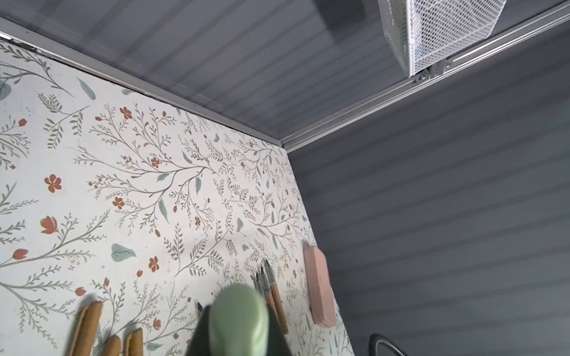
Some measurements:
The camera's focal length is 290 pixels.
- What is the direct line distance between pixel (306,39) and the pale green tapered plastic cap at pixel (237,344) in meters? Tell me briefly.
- About 0.528 m apart.
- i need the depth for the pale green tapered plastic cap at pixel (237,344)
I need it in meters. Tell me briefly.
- Approximately 0.071 m.
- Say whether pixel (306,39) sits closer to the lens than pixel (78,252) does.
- Nope.
